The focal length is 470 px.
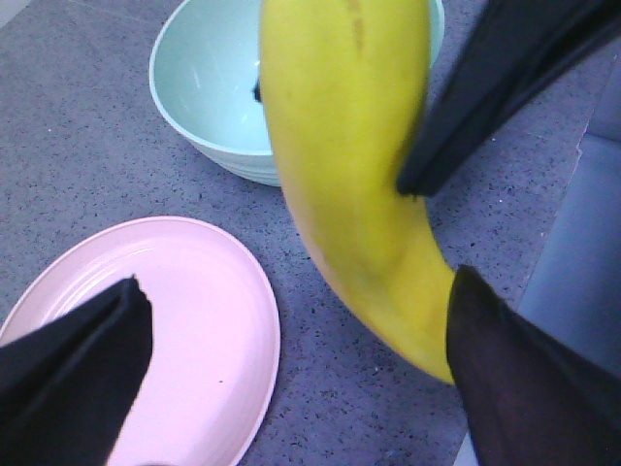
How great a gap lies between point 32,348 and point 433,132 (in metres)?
0.082

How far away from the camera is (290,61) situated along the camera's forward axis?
89mm

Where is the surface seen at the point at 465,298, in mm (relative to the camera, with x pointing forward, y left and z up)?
(108, -35, -20)

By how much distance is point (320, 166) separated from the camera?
4.03 inches

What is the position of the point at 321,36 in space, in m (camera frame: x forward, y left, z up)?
(0.085, -0.002, 0.031)

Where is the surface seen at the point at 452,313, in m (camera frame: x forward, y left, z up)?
(0.117, -0.035, -0.025)

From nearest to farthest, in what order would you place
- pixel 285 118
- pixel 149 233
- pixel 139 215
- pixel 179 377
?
pixel 285 118 < pixel 179 377 < pixel 149 233 < pixel 139 215

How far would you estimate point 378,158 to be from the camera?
103mm

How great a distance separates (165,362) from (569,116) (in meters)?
0.333

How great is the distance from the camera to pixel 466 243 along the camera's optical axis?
0.317 metres

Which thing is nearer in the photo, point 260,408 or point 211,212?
point 260,408

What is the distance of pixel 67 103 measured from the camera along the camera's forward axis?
1.576 ft

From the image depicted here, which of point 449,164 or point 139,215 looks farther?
point 139,215

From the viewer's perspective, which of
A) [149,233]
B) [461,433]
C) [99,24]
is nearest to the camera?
[461,433]

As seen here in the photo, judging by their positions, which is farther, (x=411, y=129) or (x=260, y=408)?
(x=260, y=408)

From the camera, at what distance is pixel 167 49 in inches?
13.39

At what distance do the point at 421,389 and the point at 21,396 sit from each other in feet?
0.813

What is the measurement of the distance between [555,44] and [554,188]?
10.46 inches

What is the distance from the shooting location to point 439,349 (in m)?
0.154

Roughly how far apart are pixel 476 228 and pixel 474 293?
0.230 metres

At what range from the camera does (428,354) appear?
0.156m

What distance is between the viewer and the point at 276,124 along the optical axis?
10.2 centimetres
